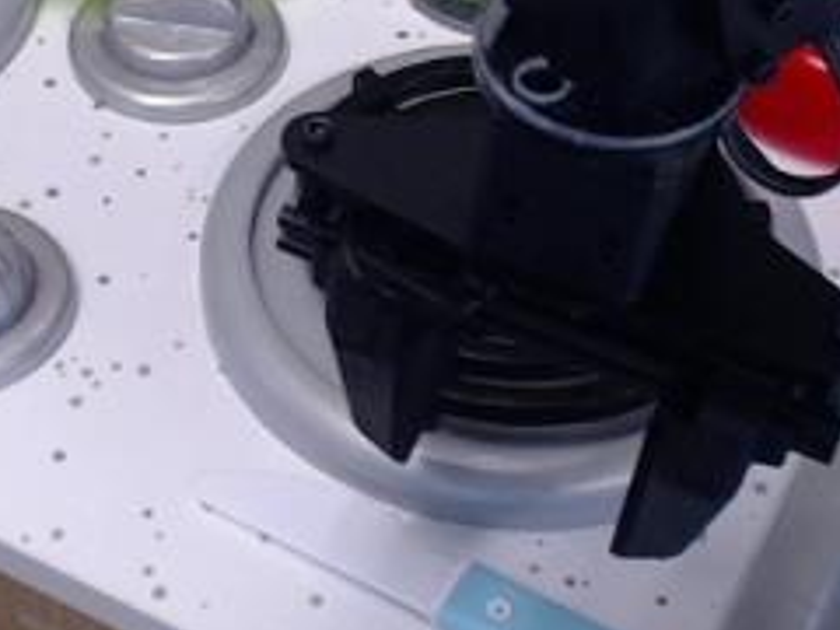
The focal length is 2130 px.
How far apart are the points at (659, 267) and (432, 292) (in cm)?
4.3
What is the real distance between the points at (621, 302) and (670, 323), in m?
0.008
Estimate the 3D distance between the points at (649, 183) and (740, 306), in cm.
3.6
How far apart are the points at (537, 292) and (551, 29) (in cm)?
5.3
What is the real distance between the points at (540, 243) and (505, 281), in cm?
2.8
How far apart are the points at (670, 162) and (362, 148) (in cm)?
6.2
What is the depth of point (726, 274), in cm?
33.9
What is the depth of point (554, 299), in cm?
33.6
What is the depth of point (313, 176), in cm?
36.0
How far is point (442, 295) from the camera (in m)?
0.364
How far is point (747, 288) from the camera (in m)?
0.337
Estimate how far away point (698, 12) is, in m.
0.287
